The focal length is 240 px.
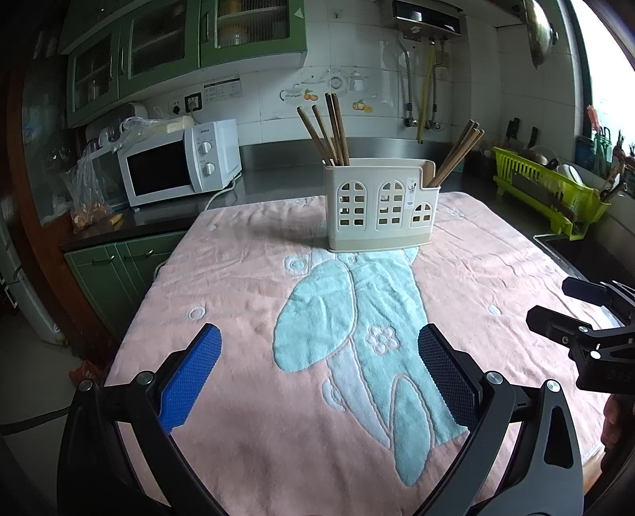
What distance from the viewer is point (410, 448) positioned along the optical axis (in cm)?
14.9

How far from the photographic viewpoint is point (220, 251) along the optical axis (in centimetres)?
42.1

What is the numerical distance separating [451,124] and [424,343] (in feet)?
4.41

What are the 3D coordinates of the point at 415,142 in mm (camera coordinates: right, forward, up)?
(481, 1074, 574)

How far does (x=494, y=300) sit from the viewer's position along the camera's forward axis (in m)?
0.28

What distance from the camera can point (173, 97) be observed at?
0.81 meters

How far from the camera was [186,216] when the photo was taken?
2.098ft

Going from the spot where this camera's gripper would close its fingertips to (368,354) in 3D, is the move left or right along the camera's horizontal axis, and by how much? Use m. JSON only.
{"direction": "right", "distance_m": 0.051}

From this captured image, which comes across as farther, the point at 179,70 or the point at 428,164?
the point at 179,70

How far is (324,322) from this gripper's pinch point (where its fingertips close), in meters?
0.15

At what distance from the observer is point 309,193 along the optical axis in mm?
690

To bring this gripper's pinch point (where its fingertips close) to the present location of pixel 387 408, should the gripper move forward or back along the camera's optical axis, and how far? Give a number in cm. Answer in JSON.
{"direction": "forward", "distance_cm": 5.6}

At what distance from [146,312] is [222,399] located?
0.19 m

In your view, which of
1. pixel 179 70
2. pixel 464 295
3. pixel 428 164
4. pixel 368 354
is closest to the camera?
pixel 368 354

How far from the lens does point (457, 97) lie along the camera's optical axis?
2.968 ft

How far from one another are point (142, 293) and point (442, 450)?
3.233ft

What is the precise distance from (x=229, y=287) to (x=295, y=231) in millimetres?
185

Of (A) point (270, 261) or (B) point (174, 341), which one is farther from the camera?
(A) point (270, 261)

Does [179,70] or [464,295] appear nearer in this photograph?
[464,295]

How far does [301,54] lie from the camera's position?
2.040ft

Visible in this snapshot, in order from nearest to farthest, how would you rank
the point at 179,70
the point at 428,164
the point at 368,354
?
the point at 368,354 → the point at 428,164 → the point at 179,70

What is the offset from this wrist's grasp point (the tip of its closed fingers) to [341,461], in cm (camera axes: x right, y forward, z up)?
(1.8, 1.5, -13.1)

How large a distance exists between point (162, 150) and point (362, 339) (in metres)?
0.85

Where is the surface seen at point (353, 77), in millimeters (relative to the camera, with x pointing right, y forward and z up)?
(152, 896, 817)

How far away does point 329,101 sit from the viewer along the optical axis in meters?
0.27

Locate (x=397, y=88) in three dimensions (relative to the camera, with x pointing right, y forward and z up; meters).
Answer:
(0.370, 0.931, 0.805)

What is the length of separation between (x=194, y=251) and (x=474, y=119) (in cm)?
127.8
